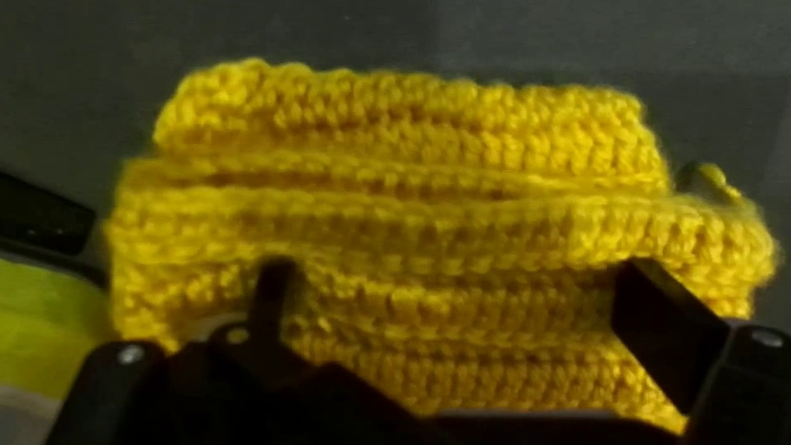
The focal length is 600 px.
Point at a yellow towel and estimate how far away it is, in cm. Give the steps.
Location: (411, 232)
Endpoints: (108, 216), (775, 271)
Size in the image = √((775 − 108)² + (271 − 216)²) = 669 px
Physical size ≈ 17.2 cm
Depth = focal length × physical size ÷ size in the image = 600 × 17.2 ÷ 669 = 15.4 cm
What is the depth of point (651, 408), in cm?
16.4
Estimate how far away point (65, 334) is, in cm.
15.1
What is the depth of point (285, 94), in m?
0.152
